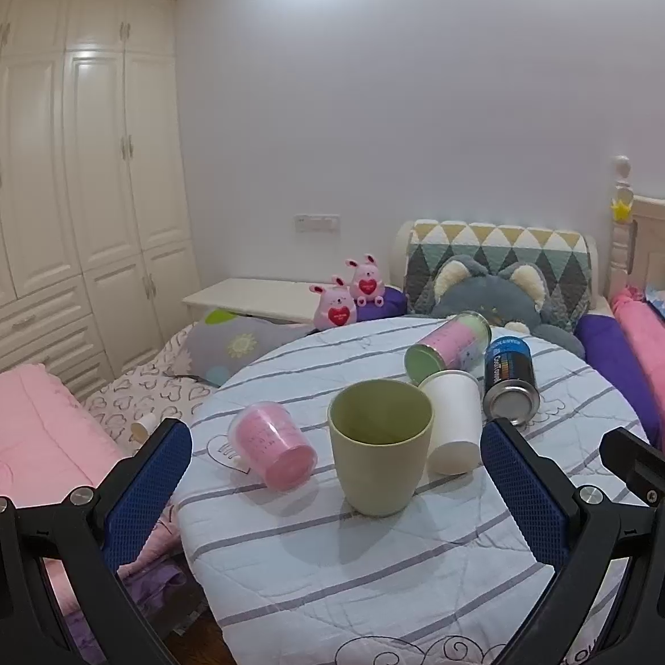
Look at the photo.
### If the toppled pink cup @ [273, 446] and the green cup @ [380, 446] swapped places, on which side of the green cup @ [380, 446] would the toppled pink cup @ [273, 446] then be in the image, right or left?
Right

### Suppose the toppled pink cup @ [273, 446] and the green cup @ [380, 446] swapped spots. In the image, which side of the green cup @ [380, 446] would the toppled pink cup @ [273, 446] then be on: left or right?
Right

